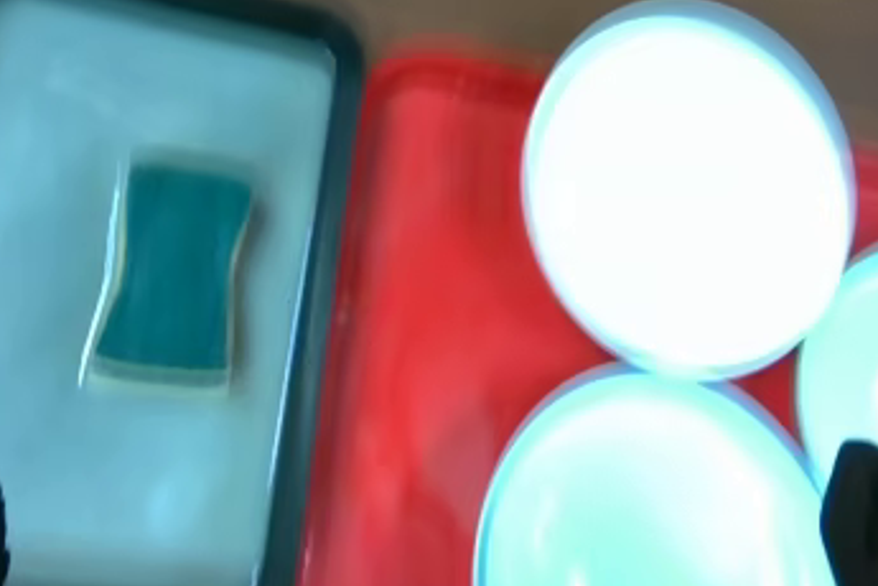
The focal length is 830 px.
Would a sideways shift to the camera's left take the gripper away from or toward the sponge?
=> toward
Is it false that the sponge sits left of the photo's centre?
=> no
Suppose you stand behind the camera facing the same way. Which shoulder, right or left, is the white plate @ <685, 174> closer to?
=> right
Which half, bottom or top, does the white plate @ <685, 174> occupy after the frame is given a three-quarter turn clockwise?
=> top
